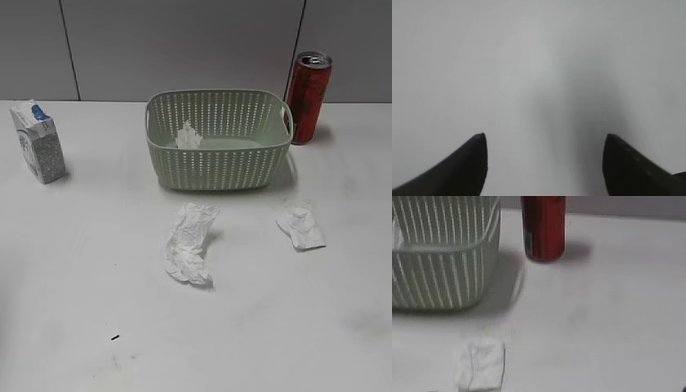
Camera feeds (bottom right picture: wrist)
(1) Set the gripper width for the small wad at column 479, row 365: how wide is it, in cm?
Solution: 4.8cm
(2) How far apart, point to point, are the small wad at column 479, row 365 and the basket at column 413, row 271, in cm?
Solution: 12.2cm
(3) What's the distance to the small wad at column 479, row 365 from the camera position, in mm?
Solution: 459mm
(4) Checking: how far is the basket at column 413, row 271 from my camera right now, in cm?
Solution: 46.5cm
